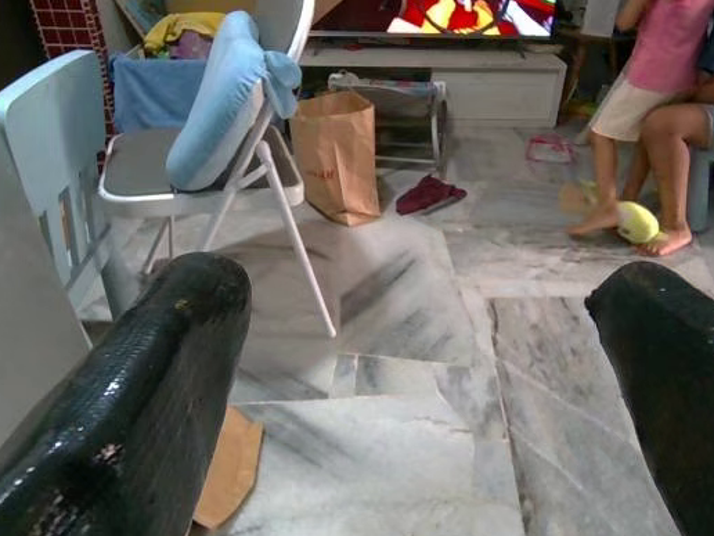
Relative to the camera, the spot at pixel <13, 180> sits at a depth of 0.699 m.
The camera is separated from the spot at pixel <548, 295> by 1.461 m.
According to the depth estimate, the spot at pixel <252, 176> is 1.050 m from the camera.
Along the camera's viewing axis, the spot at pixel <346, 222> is 1.765 m out.
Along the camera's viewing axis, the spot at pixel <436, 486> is 1.008 m out.
